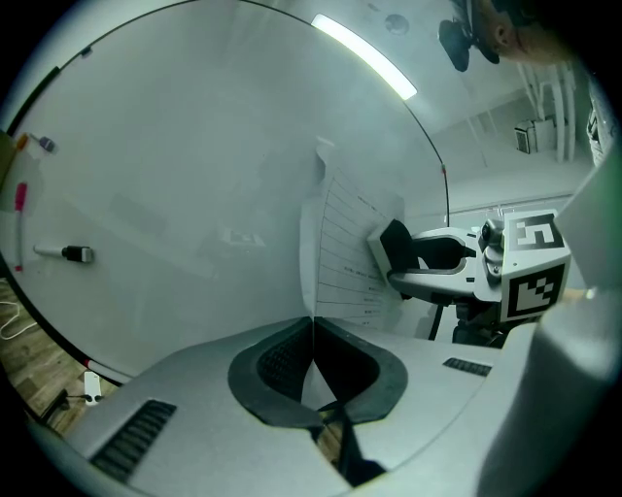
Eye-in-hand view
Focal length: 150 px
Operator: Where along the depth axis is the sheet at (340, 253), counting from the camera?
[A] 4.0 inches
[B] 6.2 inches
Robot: [B] 6.2 inches
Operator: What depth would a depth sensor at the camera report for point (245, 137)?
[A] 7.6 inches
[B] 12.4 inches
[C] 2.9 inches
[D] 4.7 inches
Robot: [D] 4.7 inches
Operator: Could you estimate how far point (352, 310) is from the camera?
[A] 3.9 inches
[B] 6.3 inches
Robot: [B] 6.3 inches
